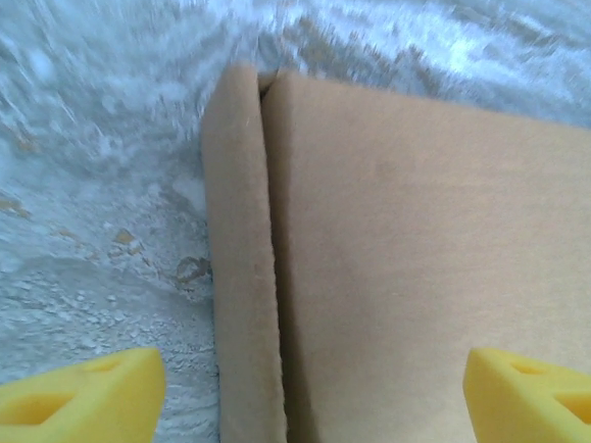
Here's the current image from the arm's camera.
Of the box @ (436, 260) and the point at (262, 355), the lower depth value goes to the point at (262, 355).
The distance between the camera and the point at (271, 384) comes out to 0.10m.
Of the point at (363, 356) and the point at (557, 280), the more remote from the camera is the point at (557, 280).
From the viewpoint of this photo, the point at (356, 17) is 0.19m away.
